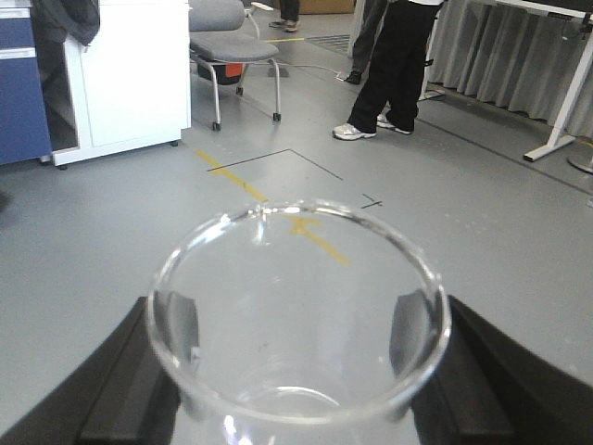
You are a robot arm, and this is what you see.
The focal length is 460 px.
Query: Compute the depth of the spot at pixel x=38, y=150 in camera coordinates. Answer in centimeters. Round it. Tell me briefly.
Result: 200 centimeters, roughly.
Query: Depth estimate for the grey chair, please. Answer in centimeters. Round it. Tell me briefly.
Result: Somewhere near 263 centimeters.
